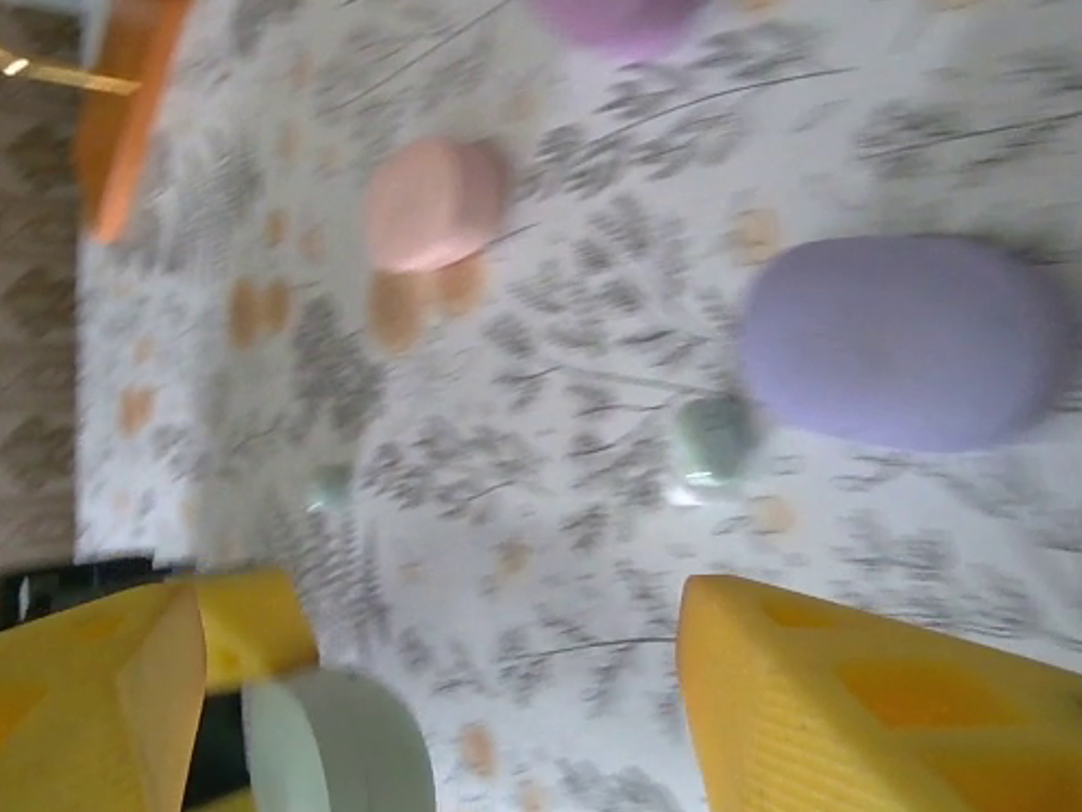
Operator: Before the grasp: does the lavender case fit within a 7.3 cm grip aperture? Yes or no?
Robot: yes
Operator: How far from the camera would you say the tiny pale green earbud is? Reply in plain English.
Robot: Looks like 20.4 cm.
